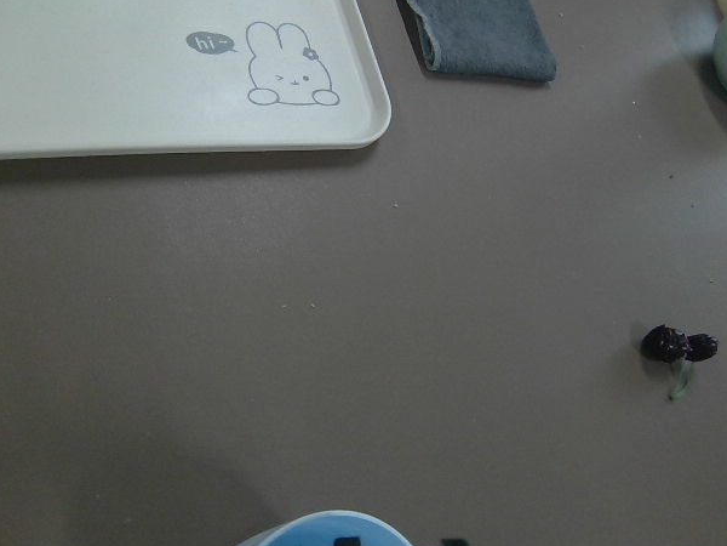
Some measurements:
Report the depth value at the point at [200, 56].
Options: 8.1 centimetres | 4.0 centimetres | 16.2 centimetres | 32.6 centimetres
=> 32.6 centimetres
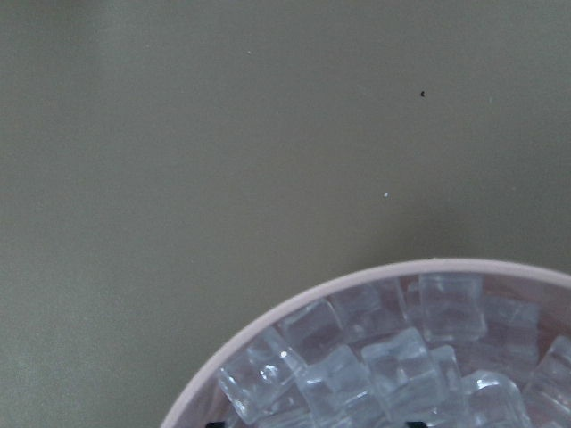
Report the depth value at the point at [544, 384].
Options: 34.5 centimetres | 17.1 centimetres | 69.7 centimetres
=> 17.1 centimetres
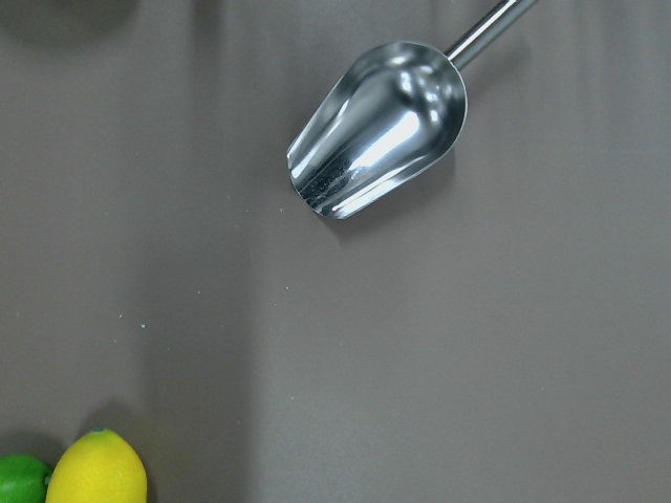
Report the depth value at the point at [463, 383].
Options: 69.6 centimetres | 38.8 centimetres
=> 38.8 centimetres
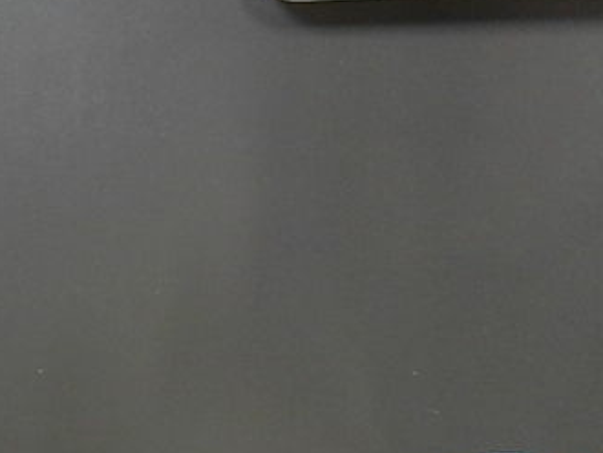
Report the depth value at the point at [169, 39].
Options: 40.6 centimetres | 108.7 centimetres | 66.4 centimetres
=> 40.6 centimetres
